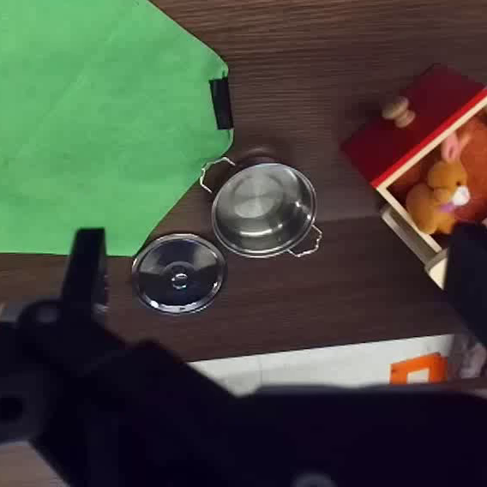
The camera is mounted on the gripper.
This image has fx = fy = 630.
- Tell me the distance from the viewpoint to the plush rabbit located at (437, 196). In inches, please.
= 18.9
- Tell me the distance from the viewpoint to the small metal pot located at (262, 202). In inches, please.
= 23.2
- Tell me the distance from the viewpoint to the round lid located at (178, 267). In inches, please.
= 24.2
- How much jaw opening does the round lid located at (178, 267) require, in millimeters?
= 91
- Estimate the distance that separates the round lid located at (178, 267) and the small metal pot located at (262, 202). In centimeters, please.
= 10.4
